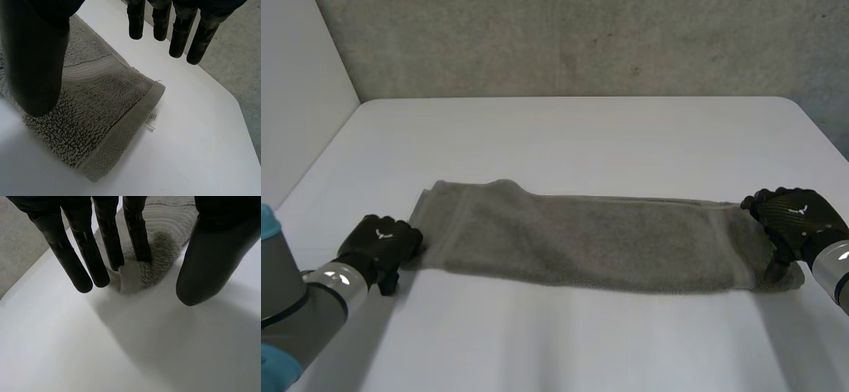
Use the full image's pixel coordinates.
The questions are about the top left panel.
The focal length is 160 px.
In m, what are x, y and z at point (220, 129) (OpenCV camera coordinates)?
(0.188, 0.068, 0.329)

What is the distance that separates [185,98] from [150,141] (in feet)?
0.566

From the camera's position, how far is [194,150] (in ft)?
0.758

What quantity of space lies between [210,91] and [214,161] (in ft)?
0.916

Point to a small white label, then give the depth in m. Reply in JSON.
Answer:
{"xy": [152, 121], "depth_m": 0.222}

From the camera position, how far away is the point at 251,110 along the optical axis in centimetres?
62.4

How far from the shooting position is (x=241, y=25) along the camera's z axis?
533 millimetres

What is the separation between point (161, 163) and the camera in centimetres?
18.1

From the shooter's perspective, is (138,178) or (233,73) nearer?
(138,178)

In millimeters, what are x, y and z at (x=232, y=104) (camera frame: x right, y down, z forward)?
(346, 25, 529)

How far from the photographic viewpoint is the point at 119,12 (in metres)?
0.531

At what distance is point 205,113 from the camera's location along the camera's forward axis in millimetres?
338

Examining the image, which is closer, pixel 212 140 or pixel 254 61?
pixel 212 140

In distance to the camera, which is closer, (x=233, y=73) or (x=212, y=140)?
(x=212, y=140)

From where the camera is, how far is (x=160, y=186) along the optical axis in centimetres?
16.0

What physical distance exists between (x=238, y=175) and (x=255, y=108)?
0.482 metres

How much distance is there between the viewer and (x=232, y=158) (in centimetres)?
28.3

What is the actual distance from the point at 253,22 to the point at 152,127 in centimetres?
55.8
